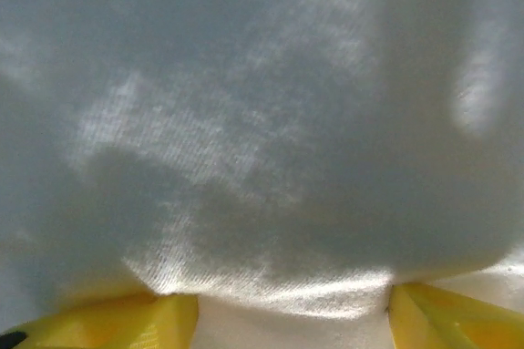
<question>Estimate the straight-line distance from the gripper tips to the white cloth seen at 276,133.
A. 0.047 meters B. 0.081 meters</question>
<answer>A.</answer>
